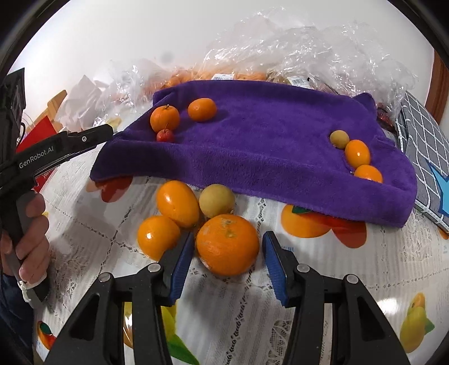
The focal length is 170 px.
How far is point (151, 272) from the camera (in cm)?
7.1
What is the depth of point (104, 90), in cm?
26.7
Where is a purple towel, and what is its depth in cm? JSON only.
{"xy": [261, 135], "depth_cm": 20.2}
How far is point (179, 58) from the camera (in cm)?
37.1
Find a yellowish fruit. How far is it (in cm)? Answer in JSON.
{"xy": [217, 200], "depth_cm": 12.7}
